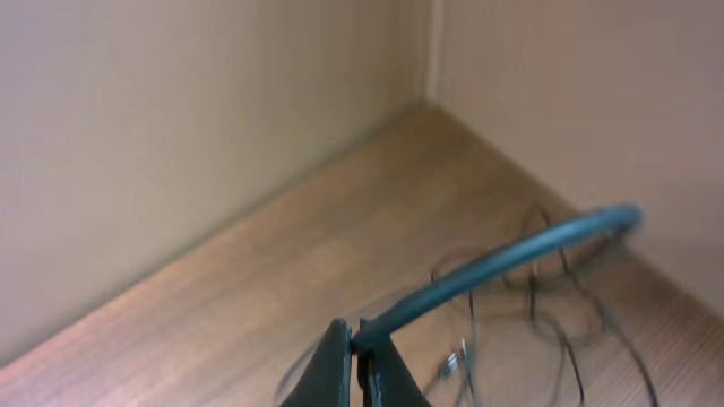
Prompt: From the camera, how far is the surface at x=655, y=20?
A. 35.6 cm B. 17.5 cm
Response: A.

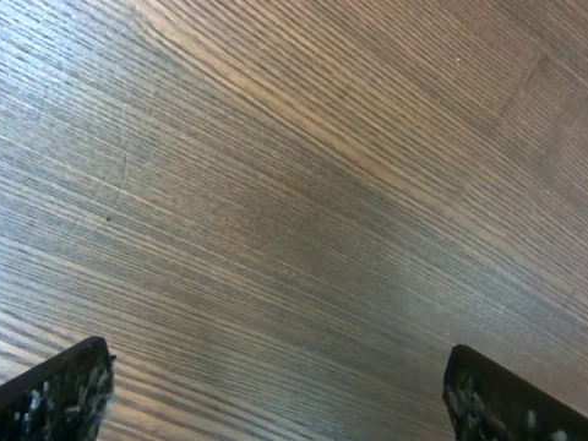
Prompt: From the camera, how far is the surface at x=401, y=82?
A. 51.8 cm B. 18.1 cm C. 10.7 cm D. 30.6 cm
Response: B.

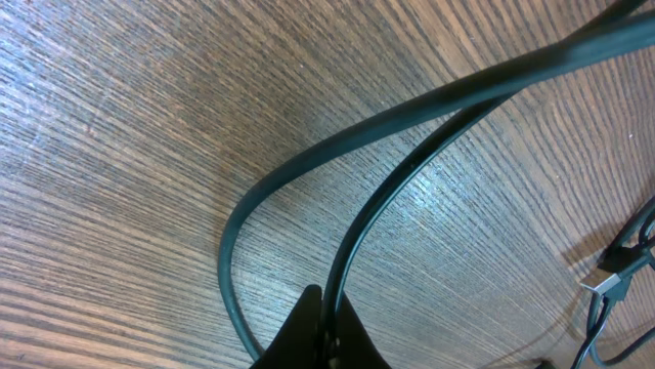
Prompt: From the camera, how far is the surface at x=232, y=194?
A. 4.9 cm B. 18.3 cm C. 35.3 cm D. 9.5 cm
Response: D.

